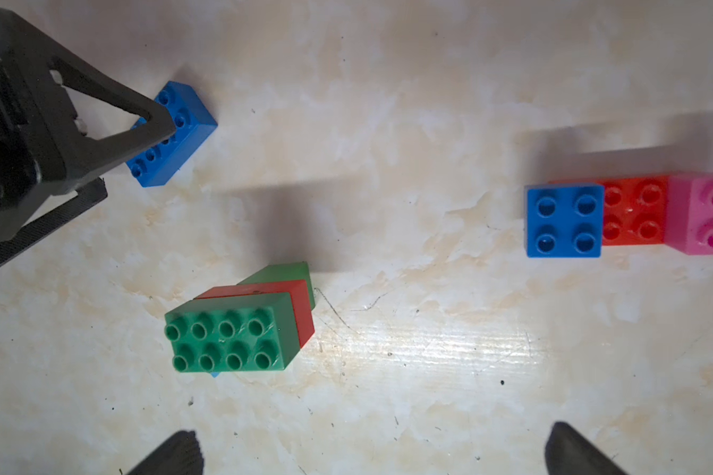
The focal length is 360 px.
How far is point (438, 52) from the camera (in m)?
0.20
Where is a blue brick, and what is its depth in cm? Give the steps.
Pixel: (567, 207)
Edge pixels: (564, 185), (564, 257)
Apparent size = 257 - 185 = 72 px
Physical size ≈ 3.2 cm
Distance = focal length * physical size / apparent size = 360 * 3.2 / 72 = 16.0 cm
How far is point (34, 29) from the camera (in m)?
0.15
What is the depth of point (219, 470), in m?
0.31
